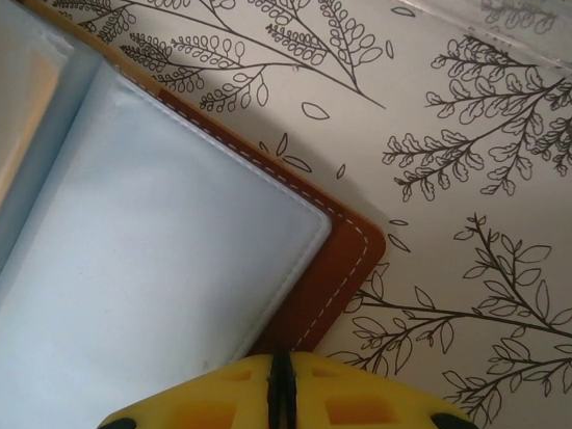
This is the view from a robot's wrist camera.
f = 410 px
Checking: how far is pixel (280, 402) from my camera right now, in inches? Tell me briefly. -> Pixel (280, 402) sits about 3.3 inches away.
Find the depth of pixel (244, 348). (in inches) Tell me briefly. -> Its depth is about 3.5 inches.
If I'm looking through this camera, how far away is pixel (519, 312), in inches? Tell me briefly. -> Somewhere near 3.4 inches.
Length of the straight line joining pixel (244, 348) and pixel (173, 395), in inches? Tell me briefly. -> About 0.8 inches, straight-line.
Tell me if pixel (231, 2) is farther away than pixel (173, 395). (Y/N) -> Y
What's the distance to pixel (207, 72) from the camera position, in inches? Tell me briefly. -> Close to 3.7 inches.
I need the actual distance from pixel (519, 312) to pixel (231, 2), not the on-screen one. (in inches) Tell me briefly. -> roughly 3.6 inches
Can you tell how far pixel (343, 349) is from the camera, in inches? Tell me briefly. -> 3.7 inches, roughly.
